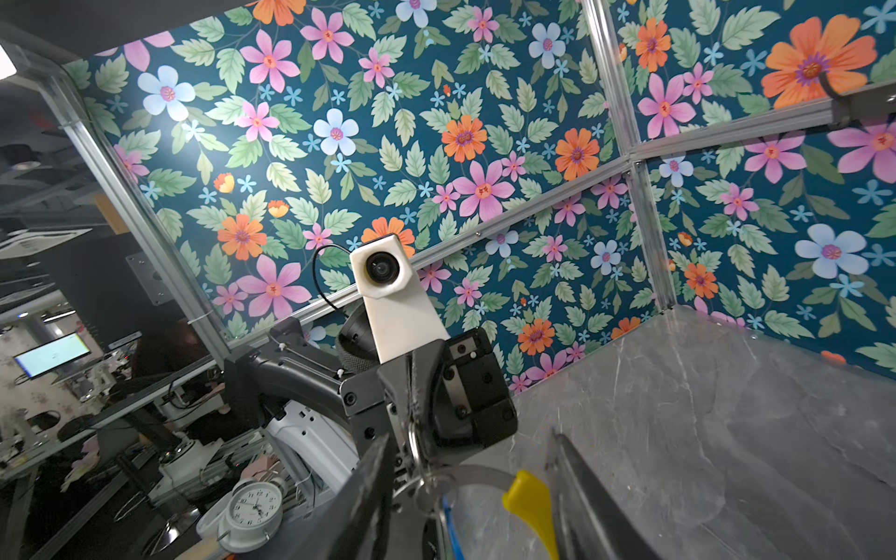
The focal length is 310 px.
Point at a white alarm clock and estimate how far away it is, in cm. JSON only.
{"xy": [253, 512], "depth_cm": 66.5}
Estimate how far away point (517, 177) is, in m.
0.760
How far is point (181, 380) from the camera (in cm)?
72.5
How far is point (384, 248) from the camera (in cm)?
20.4
